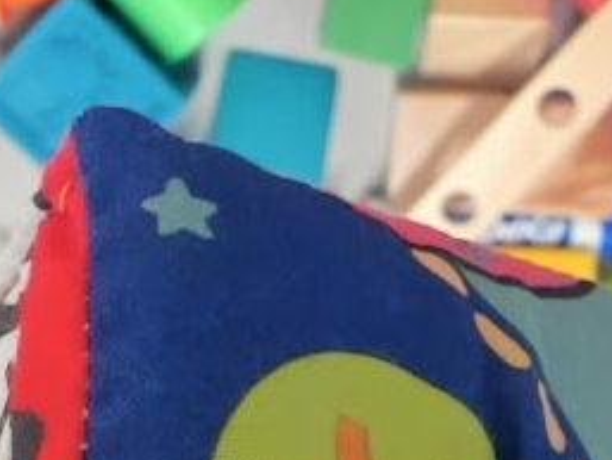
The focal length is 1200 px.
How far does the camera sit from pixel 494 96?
17.91 inches

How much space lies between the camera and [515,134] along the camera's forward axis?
422 mm

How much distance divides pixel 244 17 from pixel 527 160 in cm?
12.1

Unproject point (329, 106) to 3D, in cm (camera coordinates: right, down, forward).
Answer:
(1.0, -4.7, 46.1)

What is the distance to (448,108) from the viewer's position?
17.84 inches

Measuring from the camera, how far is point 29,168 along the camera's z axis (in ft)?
1.574

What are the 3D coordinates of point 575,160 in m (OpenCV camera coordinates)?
(0.101, -0.026, 0.450)

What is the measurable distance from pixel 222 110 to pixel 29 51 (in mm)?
77

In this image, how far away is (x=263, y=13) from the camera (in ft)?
1.510

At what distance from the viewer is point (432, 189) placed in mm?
440

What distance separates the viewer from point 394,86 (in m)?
0.465

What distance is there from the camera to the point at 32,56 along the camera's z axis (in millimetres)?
417

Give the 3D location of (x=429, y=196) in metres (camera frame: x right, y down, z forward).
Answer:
(0.046, -0.013, 0.440)

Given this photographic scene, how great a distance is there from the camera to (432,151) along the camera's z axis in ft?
1.499
